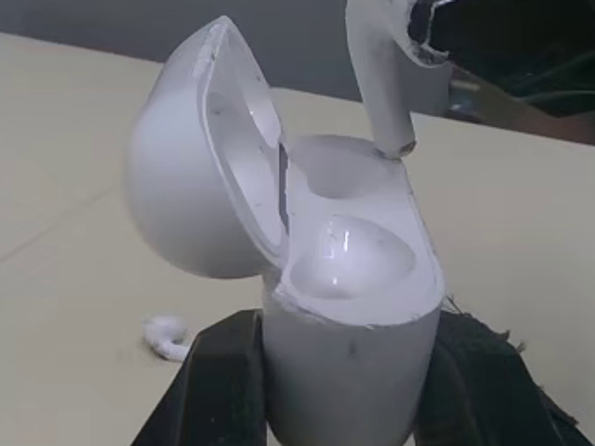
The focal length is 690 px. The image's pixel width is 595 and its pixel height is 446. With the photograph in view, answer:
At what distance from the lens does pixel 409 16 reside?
0.272 ft

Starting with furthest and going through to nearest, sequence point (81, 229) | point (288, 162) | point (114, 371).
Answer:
point (81, 229) > point (114, 371) > point (288, 162)

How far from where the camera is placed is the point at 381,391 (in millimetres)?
74

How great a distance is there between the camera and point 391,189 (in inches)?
3.50

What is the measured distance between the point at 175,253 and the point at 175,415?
18 millimetres

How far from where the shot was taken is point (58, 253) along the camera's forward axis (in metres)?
0.315

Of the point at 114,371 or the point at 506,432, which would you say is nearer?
the point at 506,432

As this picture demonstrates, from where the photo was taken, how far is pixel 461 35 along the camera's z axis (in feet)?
0.270

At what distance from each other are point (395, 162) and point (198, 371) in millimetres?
40

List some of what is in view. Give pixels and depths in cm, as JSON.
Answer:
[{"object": "hinged lid", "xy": [196, 157], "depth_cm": 6.8}, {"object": "white earbud case", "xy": [334, 272], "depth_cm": 7.5}]

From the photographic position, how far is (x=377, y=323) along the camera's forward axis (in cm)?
7.0

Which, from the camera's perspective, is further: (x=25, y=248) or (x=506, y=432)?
(x=25, y=248)

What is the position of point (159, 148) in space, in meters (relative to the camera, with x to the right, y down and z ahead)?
(-0.014, -0.007, 0.069)

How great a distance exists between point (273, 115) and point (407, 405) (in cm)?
4.0

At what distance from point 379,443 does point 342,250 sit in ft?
0.078

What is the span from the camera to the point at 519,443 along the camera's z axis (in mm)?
63

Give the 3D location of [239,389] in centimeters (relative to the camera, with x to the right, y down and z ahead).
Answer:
(-0.6, 1.7, 7.0)

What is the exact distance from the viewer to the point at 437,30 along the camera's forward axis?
82mm
